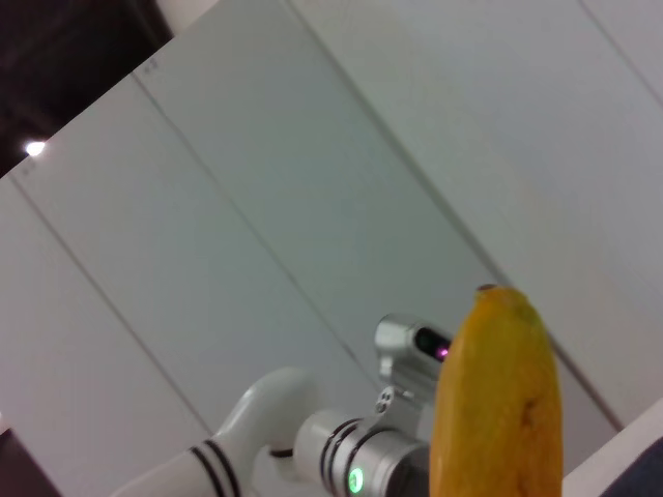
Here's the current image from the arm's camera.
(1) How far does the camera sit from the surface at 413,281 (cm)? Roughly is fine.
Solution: 139 cm.
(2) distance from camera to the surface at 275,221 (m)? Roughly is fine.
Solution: 1.41 m.
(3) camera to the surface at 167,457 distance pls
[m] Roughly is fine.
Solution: 1.44 m.
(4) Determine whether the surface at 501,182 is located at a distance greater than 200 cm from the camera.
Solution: No.
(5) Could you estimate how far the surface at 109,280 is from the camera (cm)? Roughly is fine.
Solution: 144 cm.
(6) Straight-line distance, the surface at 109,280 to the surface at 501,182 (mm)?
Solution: 915 mm.
